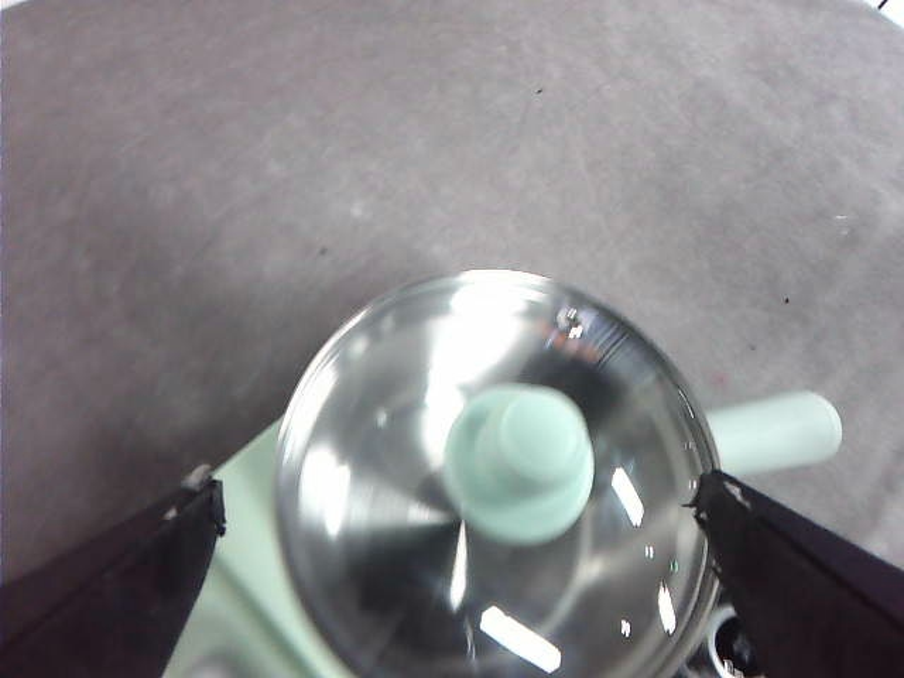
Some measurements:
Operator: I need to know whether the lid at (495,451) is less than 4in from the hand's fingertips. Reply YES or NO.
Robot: YES
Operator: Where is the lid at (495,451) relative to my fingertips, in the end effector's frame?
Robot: right: 0.3in, down: 1.0in and forward: 2.3in
